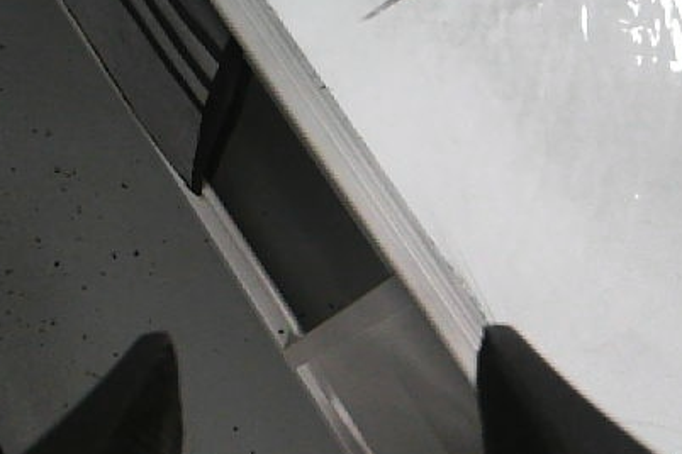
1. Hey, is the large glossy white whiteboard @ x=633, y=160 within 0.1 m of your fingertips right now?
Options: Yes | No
No
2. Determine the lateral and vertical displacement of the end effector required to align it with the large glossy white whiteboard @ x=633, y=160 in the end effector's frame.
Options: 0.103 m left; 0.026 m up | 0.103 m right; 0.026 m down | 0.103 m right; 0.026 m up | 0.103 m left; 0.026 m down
0.103 m right; 0.026 m down
